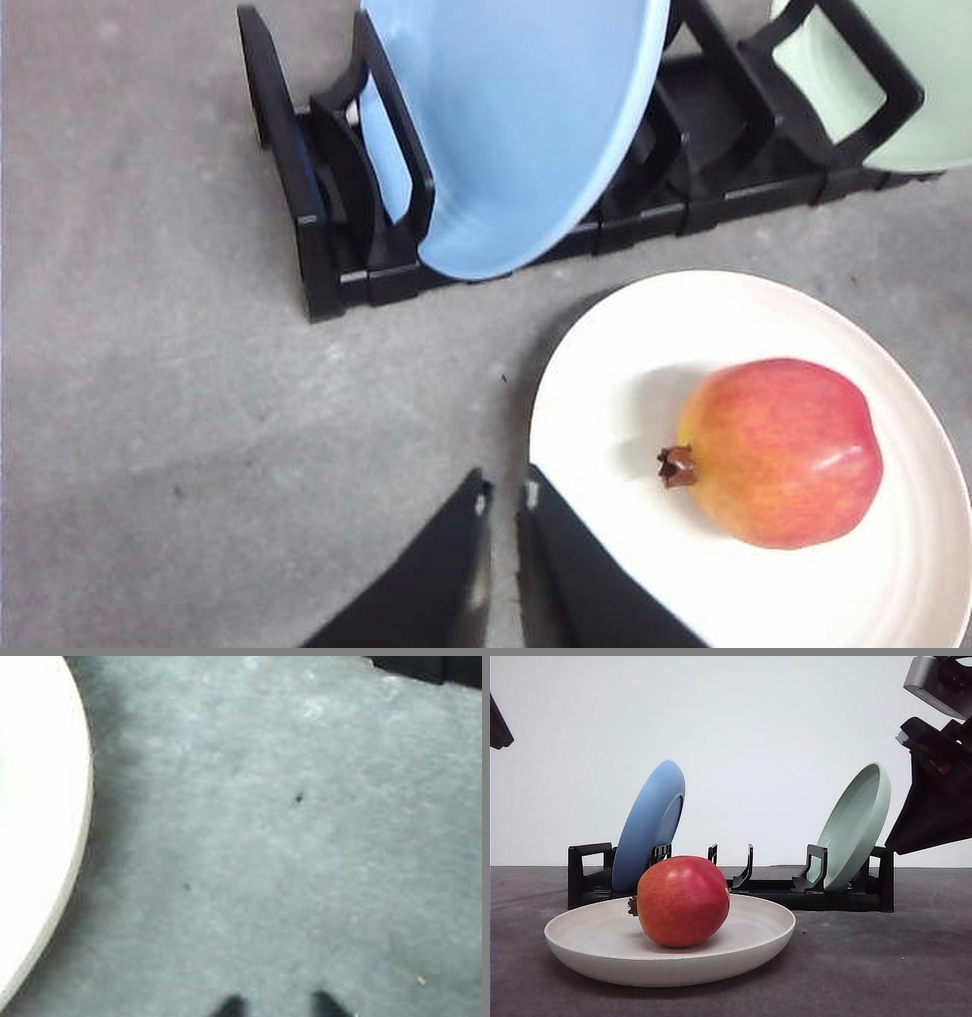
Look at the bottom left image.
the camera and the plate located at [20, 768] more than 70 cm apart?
No
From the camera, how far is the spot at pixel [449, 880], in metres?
0.211 m
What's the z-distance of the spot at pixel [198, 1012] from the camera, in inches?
8.4 in
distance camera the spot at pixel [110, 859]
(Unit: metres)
0.243 m
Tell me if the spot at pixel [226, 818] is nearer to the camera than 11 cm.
No
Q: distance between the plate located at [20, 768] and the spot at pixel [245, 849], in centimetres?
8.7 cm
